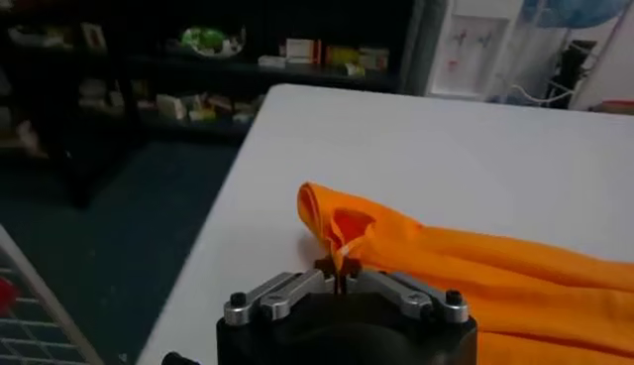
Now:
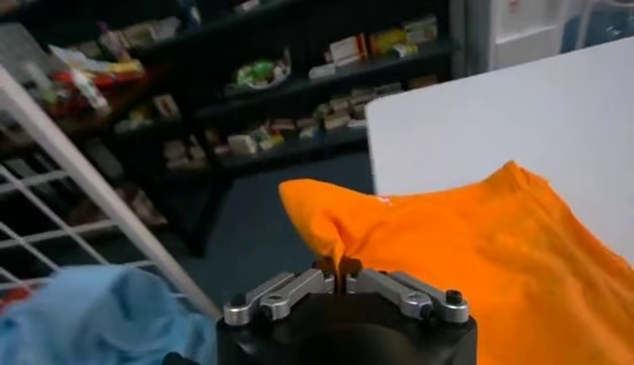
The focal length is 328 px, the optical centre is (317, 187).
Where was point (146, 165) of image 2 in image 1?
[52, 94]
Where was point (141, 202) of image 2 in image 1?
[27, 131]
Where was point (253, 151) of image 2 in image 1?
[179, 117]
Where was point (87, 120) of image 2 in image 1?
out of view
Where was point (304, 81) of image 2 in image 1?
[252, 65]
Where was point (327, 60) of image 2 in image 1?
[280, 53]
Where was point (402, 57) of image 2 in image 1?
[350, 75]
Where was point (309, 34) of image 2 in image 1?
[271, 22]
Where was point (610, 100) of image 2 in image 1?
[469, 145]
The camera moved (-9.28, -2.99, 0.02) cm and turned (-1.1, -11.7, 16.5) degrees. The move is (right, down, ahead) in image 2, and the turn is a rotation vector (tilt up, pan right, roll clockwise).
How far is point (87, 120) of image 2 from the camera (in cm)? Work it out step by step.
Same point in image 1: out of view, so can't triangulate
Estimated depth ≈ 110.5 cm
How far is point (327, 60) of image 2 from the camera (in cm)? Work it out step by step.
Same point in image 1: (280, 53)
Lens distortion: small
With the camera's turn undone = (280, 53) rotated by (1.1, 11.7, -16.5) degrees = (309, 54)
Disparity in x = 309 - 327 = -18 px
Pixels from centre = 309 - 317 = -8 px
Depth = (focal length · move right - pixels from centre · move ahead) / disparity = (328 · (-9.28) - (-8) · 0.02) / (-18) = (-3043.84 - (-0.16)) / (-18) = -3043.68 / (-18) = 169.1 cm
